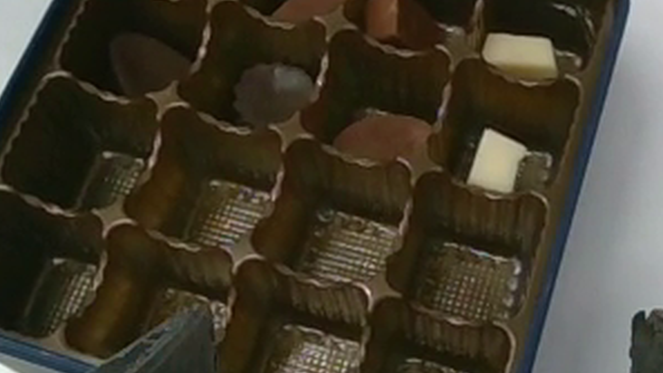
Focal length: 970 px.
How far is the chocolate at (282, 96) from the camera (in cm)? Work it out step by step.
Actual span: about 2.8 cm
Edges: (235, 96), (315, 96)
Span in pixels = 315 - 235 = 80 px
Distance from the camera = focal length * actual span / span in pixels = 970 * 2.8 / 80 = 34.0 cm
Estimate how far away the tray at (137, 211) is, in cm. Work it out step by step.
Actual span: about 18.3 cm
Edges: (18, 68), (566, 239)
Span in pixels = sqrt((566 - 18)^2 + (239 - 68)^2) = 574 px
Distance from the camera = focal length * actual span / span in pixels = 970 * 18.3 / 574 = 30.9 cm
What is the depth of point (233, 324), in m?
0.293
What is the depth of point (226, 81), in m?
0.339
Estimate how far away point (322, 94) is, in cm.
32.1
